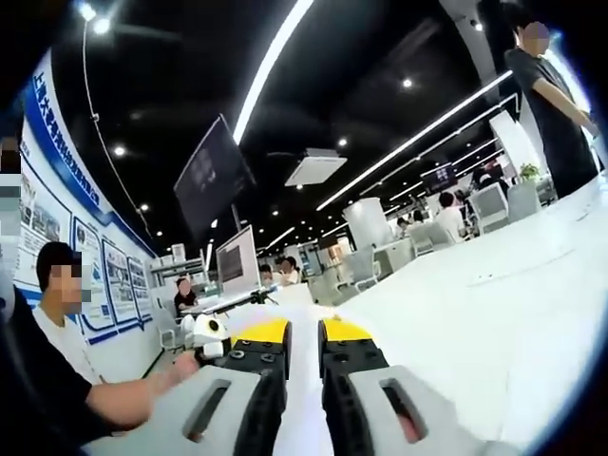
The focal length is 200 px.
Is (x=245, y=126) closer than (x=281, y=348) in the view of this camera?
No

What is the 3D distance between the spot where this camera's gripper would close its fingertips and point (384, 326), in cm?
30.6

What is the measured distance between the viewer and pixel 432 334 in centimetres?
23.2

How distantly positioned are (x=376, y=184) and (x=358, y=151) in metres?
1.812

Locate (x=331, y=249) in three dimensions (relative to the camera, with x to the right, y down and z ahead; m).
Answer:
(0.659, 0.449, 4.913)

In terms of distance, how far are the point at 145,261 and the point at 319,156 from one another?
13.913 ft

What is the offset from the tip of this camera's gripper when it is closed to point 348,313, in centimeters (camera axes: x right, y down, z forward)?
(11.9, 18.8, 42.5)

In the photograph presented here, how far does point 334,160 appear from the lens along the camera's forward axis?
10.662ft

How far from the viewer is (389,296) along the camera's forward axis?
0.548 meters

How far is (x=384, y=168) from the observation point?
472.6 cm

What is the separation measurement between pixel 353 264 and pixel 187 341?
2549 millimetres

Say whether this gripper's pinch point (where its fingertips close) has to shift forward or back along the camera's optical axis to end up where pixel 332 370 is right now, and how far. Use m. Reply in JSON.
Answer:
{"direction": "back", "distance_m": 0.061}

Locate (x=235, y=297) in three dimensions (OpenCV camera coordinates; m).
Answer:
(-0.233, 0.225, 0.622)

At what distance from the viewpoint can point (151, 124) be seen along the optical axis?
5.290 feet

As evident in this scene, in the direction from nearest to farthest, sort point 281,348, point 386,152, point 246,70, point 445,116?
point 281,348
point 246,70
point 445,116
point 386,152

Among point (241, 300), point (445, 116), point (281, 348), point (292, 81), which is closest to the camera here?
point (281, 348)

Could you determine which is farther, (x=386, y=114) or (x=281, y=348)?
(x=386, y=114)

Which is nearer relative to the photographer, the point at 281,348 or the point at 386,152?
the point at 281,348

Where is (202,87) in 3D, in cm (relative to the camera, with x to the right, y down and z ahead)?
(-108.6, -153.4, 152.7)

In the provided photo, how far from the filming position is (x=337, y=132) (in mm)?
3047

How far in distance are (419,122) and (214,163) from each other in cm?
403.4

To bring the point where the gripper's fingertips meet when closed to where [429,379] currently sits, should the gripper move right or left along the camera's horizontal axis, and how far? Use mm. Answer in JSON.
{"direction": "right", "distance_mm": 127}

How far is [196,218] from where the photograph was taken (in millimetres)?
914

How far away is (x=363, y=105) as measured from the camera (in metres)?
2.531

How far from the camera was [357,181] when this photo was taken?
4.747 metres

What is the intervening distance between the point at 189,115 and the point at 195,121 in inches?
4.87

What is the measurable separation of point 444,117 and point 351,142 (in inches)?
78.57
